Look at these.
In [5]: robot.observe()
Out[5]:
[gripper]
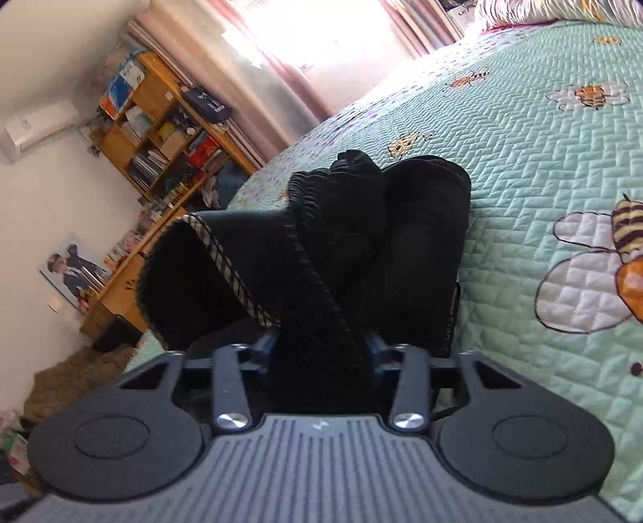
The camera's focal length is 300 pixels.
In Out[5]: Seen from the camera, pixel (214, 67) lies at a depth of 2.0 meters.
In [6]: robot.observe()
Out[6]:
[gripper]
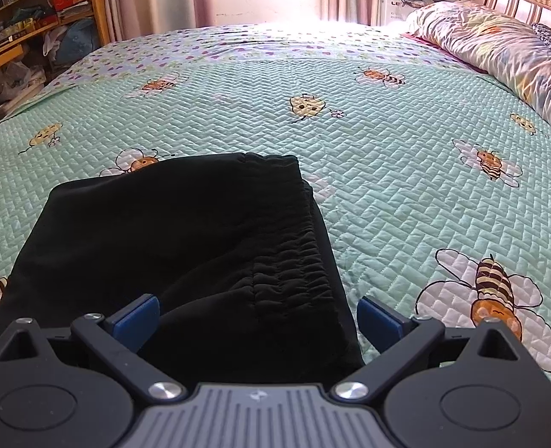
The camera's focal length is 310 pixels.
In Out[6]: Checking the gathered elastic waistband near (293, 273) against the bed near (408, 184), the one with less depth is the gathered elastic waistband.
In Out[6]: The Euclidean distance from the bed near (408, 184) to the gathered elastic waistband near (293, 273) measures 0.3 meters.
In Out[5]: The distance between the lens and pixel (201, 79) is 2.0 meters.
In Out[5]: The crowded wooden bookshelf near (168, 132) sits 2.2 meters from the camera.
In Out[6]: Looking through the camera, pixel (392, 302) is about 0.3 meters away.
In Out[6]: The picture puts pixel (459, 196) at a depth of 0.4 meters.
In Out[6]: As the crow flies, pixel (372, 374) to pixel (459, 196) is 0.4 meters.
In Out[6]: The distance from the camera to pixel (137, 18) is 1.8 meters.
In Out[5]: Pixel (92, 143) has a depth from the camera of 2.1 meters.
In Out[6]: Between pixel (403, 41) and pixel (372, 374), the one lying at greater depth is pixel (403, 41).
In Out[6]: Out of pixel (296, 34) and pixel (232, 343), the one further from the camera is pixel (296, 34).
